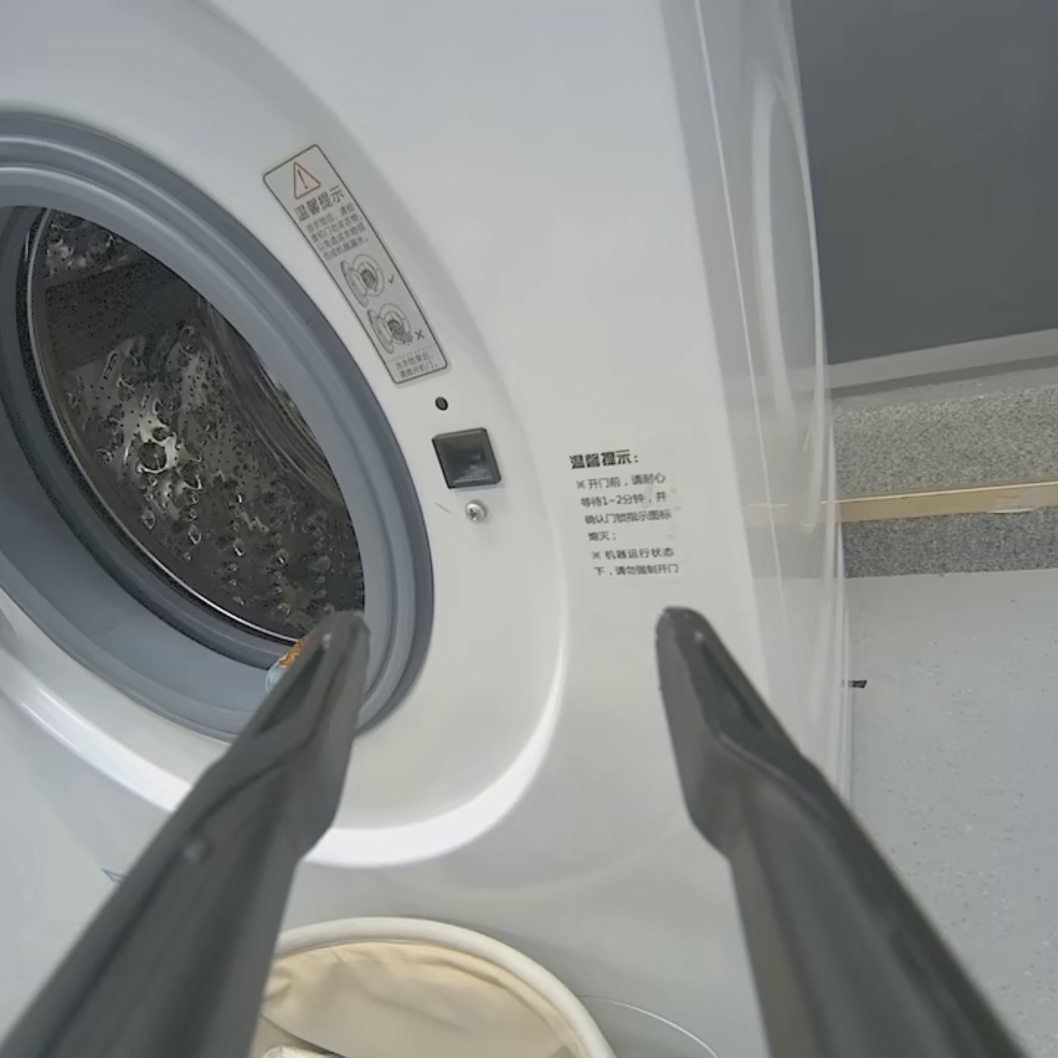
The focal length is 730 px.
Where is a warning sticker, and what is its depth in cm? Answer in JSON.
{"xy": [304, 181], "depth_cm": 24.2}
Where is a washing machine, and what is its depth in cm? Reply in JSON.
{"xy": [259, 313], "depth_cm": 27.3}
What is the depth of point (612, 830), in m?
0.329
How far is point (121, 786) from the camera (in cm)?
51.3
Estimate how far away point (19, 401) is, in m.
0.459
